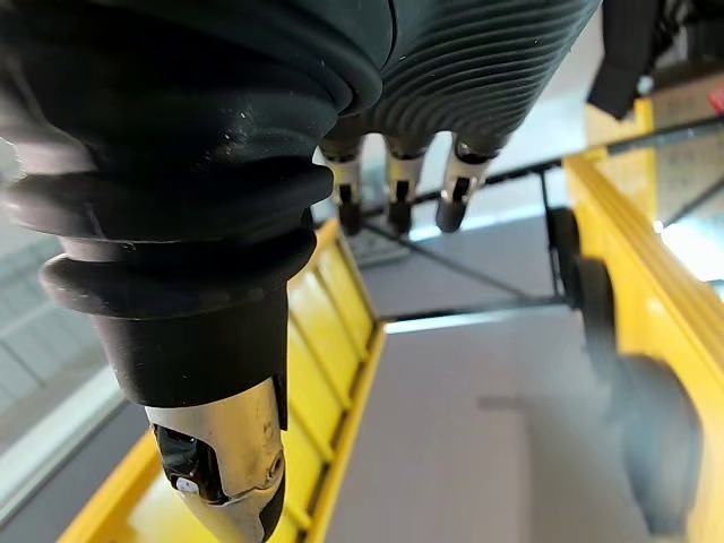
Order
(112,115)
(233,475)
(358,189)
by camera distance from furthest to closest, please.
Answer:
(358,189)
(233,475)
(112,115)

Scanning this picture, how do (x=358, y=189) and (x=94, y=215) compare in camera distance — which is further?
(x=358, y=189)

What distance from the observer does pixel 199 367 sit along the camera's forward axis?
0.073 meters

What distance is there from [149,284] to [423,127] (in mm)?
88

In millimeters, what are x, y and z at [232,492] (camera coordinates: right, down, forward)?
(-33, 55, 90)

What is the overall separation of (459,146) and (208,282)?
11.2 cm

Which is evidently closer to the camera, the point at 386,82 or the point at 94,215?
the point at 94,215

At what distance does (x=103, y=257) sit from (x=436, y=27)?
76mm

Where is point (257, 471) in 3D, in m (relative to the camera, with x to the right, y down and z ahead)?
(-0.027, 0.050, 0.092)

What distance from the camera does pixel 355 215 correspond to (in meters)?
0.171

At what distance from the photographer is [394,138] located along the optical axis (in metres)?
0.121

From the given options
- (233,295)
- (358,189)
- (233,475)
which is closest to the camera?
(233,295)

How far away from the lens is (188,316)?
0.215 ft

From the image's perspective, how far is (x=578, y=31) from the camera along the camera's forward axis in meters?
0.078

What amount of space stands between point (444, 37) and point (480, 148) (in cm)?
6.6

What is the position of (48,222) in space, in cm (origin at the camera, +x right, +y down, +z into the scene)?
(-4.7, -1.0, 5.1)

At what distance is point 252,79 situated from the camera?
49 millimetres

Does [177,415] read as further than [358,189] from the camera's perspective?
No

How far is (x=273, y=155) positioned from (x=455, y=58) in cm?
4.9

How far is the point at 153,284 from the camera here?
0.193ft

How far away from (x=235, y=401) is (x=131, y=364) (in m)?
0.023

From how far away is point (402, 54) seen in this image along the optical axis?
73 millimetres

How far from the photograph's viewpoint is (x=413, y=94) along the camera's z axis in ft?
0.295
